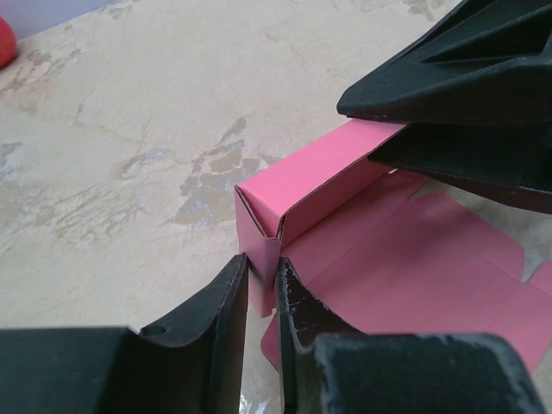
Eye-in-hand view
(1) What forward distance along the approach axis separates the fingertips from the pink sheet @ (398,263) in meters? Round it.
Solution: 0.03 m.
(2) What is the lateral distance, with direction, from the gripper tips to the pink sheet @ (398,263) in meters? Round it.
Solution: Right by 0.08 m.
